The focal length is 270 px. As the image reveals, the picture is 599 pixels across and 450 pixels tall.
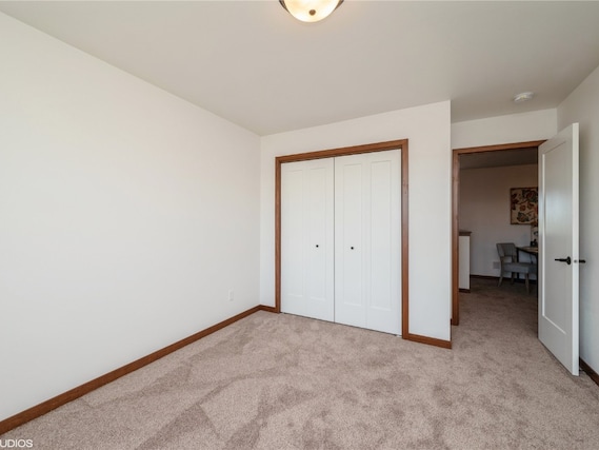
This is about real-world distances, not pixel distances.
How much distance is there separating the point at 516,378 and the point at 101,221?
11.2 feet

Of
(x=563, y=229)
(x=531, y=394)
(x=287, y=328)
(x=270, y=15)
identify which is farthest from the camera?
(x=287, y=328)

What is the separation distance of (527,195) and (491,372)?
491 centimetres

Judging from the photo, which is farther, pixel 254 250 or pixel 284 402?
pixel 254 250

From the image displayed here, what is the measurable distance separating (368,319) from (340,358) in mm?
818

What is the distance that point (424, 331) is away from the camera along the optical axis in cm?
280

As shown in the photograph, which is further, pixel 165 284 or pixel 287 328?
pixel 287 328

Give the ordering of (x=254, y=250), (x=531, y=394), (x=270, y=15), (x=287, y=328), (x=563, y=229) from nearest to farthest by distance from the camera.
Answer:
(x=270, y=15) < (x=531, y=394) < (x=563, y=229) < (x=287, y=328) < (x=254, y=250)

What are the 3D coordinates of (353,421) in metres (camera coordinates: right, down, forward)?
(0.33, 1.21, 1.67)

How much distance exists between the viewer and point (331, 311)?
3335mm

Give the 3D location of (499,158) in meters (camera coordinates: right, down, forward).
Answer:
(3.63, -1.21, 5.08)

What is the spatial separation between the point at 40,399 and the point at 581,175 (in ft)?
14.5

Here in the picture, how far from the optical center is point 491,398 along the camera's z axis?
191 cm

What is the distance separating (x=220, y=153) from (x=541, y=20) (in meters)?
2.75

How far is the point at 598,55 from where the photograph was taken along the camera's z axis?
2.05 meters

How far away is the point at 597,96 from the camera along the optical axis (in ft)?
7.29

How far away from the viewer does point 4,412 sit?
4.85 feet

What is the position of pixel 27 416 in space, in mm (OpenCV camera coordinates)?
(-1684, 1186, 1558)

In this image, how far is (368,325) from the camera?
10.2 ft

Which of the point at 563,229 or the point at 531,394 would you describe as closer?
the point at 531,394

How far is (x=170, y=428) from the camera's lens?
5.10 feet

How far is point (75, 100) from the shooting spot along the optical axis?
1.78 m

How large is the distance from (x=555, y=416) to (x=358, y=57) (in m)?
2.71
